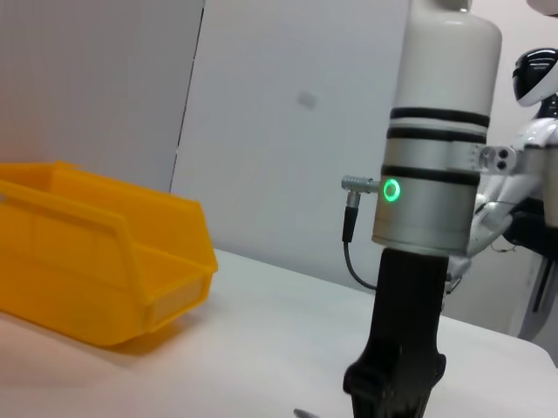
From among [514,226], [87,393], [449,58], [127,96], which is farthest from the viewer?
[514,226]

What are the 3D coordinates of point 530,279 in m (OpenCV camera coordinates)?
(0.928, 0.245, 1.936)

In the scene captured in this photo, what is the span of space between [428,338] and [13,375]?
0.952 ft

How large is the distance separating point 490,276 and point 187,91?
1.805 meters

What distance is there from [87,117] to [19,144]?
0.108m

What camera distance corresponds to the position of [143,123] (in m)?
0.759

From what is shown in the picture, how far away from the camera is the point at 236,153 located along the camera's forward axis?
33.47 inches

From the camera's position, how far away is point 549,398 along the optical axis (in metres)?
0.556

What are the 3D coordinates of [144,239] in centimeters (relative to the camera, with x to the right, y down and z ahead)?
(-13.4, 2.9, 55.3)

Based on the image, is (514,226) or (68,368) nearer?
(68,368)

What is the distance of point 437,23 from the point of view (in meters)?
0.290

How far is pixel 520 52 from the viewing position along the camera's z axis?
85.71 inches

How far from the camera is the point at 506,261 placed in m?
2.223

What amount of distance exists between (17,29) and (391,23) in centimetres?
50.2

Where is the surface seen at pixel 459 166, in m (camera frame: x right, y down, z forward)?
(0.103, -0.025, 0.295)

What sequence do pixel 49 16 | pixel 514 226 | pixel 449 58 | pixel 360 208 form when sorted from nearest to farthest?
pixel 449 58 → pixel 49 16 → pixel 360 208 → pixel 514 226

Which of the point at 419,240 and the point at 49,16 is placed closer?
the point at 419,240

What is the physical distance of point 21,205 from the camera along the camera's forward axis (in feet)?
1.465

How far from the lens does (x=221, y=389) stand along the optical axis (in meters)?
0.430

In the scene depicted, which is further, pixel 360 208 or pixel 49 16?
pixel 360 208

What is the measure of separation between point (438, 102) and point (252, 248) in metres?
0.590

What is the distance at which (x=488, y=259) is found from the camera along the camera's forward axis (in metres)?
2.247

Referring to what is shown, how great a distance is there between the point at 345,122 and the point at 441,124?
0.519 meters
